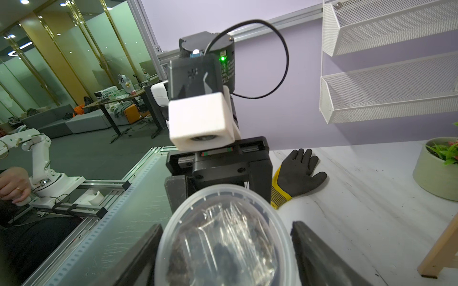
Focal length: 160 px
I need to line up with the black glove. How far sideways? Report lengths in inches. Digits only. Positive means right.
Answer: 8.4
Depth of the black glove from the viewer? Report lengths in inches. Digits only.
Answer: 19.1
